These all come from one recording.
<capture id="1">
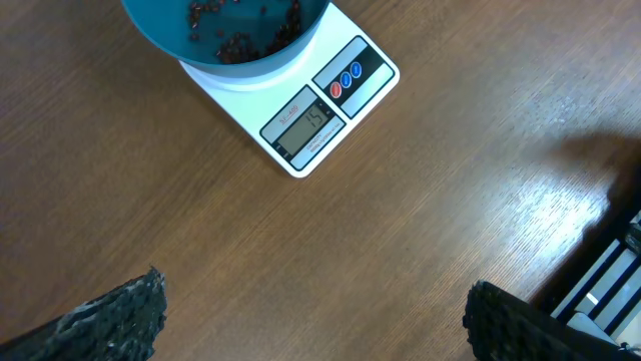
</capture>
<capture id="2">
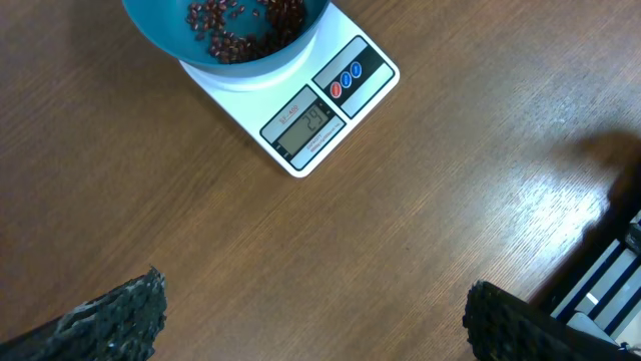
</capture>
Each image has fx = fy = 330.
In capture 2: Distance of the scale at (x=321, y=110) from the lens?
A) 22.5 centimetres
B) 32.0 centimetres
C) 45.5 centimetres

B

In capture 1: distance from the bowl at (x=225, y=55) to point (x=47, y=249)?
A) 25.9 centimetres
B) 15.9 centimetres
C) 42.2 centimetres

A

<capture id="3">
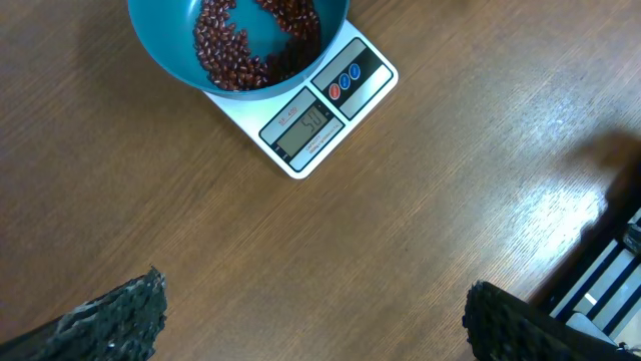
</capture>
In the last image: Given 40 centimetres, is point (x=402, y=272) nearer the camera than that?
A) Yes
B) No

A

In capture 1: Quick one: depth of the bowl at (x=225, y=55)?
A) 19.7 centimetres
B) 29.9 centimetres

B

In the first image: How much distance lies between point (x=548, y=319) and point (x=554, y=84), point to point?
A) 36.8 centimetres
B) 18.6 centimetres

A

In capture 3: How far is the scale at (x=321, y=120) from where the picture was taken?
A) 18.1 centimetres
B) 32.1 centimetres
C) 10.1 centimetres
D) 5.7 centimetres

B

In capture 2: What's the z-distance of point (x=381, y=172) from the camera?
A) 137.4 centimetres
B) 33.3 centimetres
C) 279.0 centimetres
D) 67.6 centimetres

B

